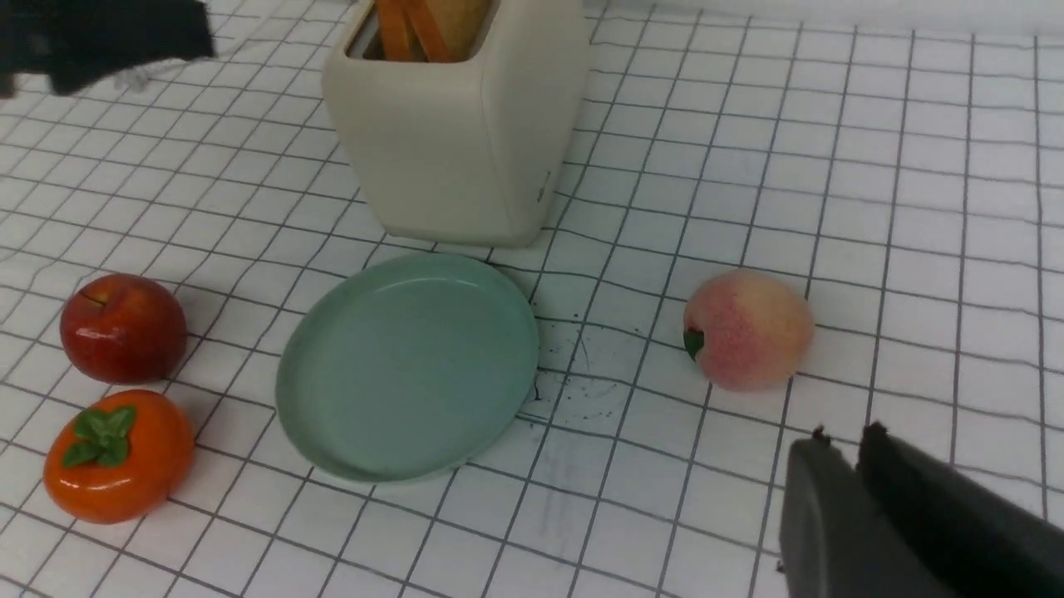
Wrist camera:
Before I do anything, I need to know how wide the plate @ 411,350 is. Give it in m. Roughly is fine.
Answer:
Close to 0.19 m.
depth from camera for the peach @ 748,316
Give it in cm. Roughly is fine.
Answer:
That's 44 cm.
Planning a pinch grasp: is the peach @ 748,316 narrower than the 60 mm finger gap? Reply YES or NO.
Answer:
NO
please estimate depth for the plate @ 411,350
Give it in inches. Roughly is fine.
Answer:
Somewhere near 22 in.
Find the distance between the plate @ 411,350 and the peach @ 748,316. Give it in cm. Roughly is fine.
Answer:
That's roughly 24 cm.
